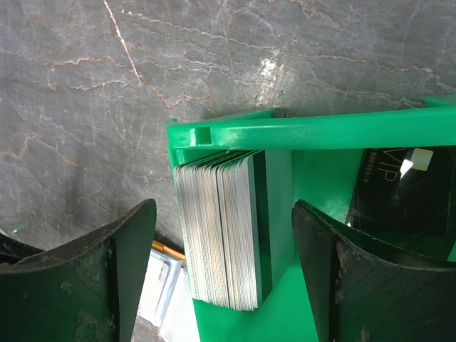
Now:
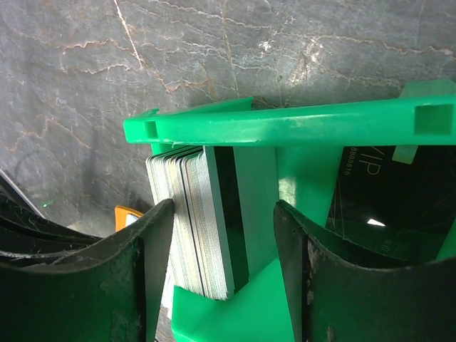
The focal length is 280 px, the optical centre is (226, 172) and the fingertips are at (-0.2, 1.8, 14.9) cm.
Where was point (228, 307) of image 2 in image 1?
[255, 318]
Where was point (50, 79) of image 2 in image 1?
[35, 96]
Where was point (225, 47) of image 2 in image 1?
[228, 65]
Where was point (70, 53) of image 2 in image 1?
[60, 69]
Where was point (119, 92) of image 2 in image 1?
[114, 108]
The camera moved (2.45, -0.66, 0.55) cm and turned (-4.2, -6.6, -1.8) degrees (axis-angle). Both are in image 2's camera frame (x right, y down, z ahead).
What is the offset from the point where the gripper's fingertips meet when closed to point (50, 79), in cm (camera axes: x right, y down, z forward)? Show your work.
Match in image 1: (35, 96)
Lens distortion: small
Corrected for the turn = (35, 96) rotated by (4.2, 6.6, 1.8) degrees = (78, 74)
Disparity in x = 78 - 50 = 28 px
Pixels from centre = 78 - 226 = -148 px
Depth = (focal length · move right - pixels from centre · move ahead) / disparity = (280 · 2.45 - (-148) · 0.55) / 28 = (686 - (-81.4)) / 28 = 767.4 / 28 = 27.4 cm
Right of the camera ≈ -17.4 cm
Down from the camera ≈ -9.2 cm
From the fingertips = (right, down, depth) - fingertips = (-17.4, -9.2, 27.4) - (-0.2, 1.8, 14.9) = (-17.2, -11.0, 12.5) cm
Between the fingers? no
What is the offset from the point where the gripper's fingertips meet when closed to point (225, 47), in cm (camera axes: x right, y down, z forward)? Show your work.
Match in image 1: (228, 65)
Lens distortion: small
Corrected for the turn = (228, 65) rotated by (4.2, 6.6, 1.8) degrees = (265, 40)
Disparity in x = 265 - 225 = 40 px
Pixels from centre = 265 - 226 = 39 px
Depth = (focal length · move right - pixels from centre · move ahead) / disparity = (280 · 2.45 - 39 · 0.55) / 40 = (686 - 21.45) / 40 = 664.55 / 40 = 16.6 cm
Right of the camera = (x - centre x) · depth / focal length = (225 - 226) · 16.6 / 280 = -0.1 cm
Down from the camera = (y - centre y) · depth / focal length = (47 - 172) · 16.6 / 280 = -7.4 cm
From the fingertips = (right, down, depth) - fingertips = (-0.1, -7.4, 16.6) - (-0.2, 1.8, 14.9) = (0.1, -9.2, 1.7) cm
Between the fingers? no
